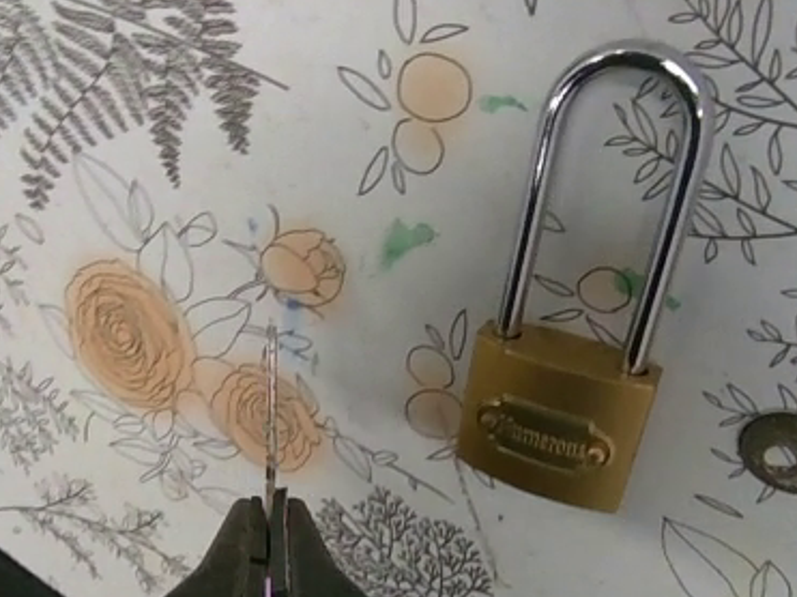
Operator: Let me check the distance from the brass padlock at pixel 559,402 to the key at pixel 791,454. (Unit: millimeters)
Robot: It's about 37 mm.
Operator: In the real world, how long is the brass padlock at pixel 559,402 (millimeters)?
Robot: Around 71 mm, longest side.
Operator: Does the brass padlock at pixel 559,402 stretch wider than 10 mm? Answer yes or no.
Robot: yes
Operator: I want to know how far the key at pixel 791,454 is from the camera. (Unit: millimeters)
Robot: I'd estimate 132 mm.
